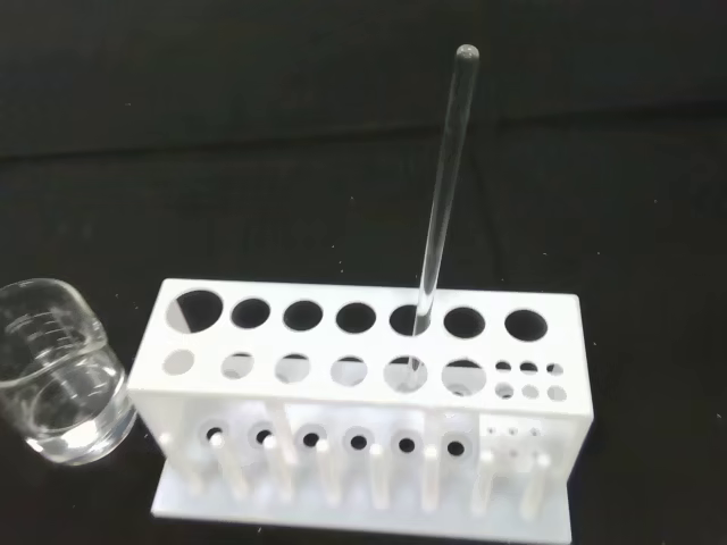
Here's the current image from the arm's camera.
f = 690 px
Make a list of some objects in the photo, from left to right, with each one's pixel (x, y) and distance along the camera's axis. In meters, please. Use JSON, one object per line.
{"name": "glass beaker", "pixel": [63, 386], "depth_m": 0.368}
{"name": "white test tube rack", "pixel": [265, 403], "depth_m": 0.345}
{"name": "glass stirring rod", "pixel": [467, 56], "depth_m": 0.230}

